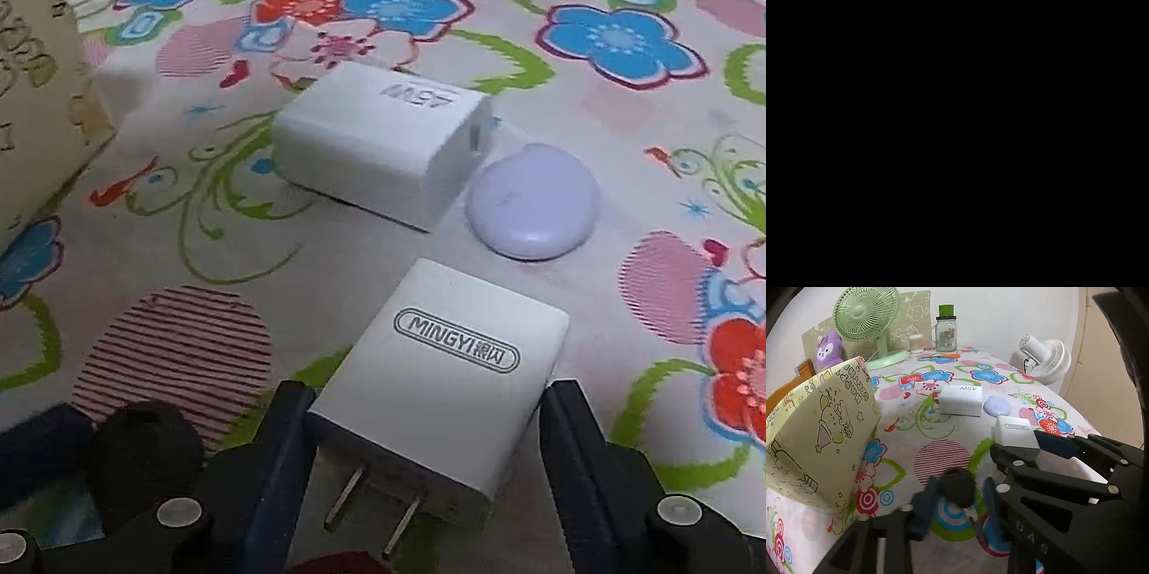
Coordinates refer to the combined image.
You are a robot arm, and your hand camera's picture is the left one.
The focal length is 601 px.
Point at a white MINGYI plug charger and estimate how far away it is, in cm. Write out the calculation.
Pixel: (449, 382)
Endpoints: (336, 369), (514, 451)
Apparent size = √((514 − 336)² + (451 − 369)²) = 196 px
Real size ≈ 3.8 cm
Depth = focal length × real size ÷ apparent size = 601 × 3.8 ÷ 196 = 11.7 cm
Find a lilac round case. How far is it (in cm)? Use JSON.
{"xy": [536, 203], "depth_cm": 17.2}
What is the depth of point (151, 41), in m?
0.286
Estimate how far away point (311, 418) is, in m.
0.110
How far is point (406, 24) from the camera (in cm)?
27.5
